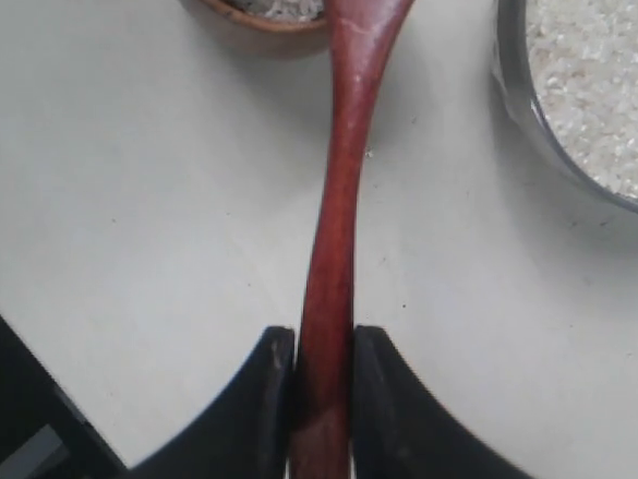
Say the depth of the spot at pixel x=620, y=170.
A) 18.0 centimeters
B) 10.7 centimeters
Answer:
A)
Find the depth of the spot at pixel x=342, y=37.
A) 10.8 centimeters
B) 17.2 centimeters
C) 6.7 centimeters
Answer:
A)
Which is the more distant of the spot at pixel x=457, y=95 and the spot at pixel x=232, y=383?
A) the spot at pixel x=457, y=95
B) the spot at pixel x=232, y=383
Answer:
A)
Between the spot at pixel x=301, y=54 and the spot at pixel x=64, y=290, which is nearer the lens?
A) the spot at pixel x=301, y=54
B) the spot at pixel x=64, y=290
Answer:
A)
